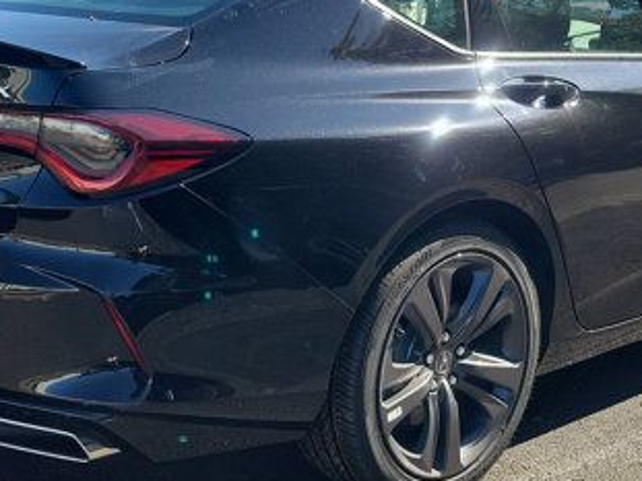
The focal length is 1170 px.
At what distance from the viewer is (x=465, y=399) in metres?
3.10

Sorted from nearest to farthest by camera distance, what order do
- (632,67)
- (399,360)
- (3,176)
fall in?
(3,176)
(399,360)
(632,67)

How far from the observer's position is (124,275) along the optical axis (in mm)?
2376

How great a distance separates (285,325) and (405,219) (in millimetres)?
395

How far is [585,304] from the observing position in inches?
130

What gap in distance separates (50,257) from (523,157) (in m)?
1.25

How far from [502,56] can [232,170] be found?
38.5 inches

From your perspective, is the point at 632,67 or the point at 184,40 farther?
the point at 632,67

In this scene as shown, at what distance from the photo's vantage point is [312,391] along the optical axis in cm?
265

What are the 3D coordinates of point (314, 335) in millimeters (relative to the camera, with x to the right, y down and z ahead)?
(-13, 211, 2607)

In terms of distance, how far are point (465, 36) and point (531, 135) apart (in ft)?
1.02

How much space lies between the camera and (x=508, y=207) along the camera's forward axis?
3.00 meters

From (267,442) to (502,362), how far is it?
0.77 meters

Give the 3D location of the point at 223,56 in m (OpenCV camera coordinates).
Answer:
(-0.21, -0.41, 2.57)

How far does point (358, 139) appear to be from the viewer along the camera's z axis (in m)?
2.65

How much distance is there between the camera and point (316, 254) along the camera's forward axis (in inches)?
101

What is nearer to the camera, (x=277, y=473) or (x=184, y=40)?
(x=184, y=40)

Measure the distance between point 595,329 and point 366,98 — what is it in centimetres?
112

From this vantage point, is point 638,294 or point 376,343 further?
point 638,294

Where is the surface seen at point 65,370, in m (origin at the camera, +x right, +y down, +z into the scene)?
(-0.53, 0.27, 2.43)

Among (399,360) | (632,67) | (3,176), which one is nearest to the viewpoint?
(3,176)

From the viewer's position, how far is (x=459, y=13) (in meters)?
3.04

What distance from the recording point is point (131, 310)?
2378mm
